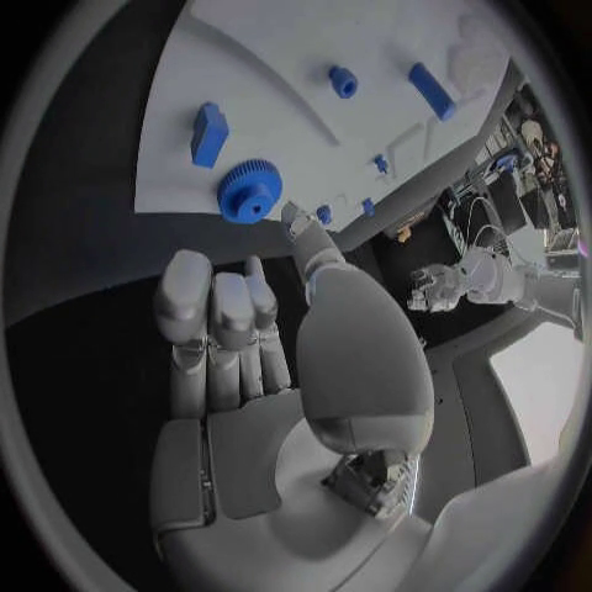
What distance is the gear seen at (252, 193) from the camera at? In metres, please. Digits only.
0.121
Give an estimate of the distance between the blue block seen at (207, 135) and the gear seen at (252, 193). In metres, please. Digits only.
0.063
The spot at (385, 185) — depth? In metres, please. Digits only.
0.250
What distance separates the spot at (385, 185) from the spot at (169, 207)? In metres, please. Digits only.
0.325
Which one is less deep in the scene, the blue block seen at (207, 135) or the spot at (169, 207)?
blue block seen at (207, 135)
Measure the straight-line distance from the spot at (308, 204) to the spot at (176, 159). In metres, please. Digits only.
0.170
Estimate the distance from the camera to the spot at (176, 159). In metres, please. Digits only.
0.081
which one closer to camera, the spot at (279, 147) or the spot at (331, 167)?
spot at (279, 147)
